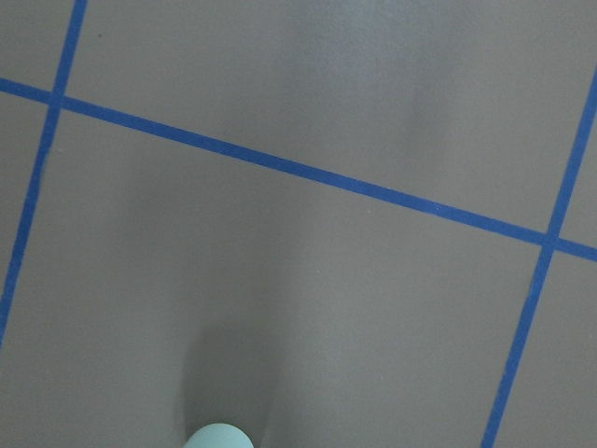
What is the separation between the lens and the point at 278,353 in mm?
345

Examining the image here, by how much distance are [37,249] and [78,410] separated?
0.13 m

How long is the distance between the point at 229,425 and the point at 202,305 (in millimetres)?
100

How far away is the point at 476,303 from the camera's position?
341 millimetres

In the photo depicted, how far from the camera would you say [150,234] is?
0.34 metres

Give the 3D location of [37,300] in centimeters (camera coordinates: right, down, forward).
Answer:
(-21.0, 6.2, 34.5)

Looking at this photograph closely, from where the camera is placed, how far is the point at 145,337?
34.5 centimetres

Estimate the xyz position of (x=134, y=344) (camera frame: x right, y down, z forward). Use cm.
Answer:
(-13.2, 9.8, 34.6)

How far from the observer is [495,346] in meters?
0.34

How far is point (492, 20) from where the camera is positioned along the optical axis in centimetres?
33.1

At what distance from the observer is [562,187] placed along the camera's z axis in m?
0.34

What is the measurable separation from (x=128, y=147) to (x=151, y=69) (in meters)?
0.06

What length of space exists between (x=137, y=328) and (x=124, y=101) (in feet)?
0.59

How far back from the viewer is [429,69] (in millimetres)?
333

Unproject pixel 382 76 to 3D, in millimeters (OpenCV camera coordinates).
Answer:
(65, -114, 334)

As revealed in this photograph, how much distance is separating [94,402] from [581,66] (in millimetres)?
468

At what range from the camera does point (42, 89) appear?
33.7 centimetres
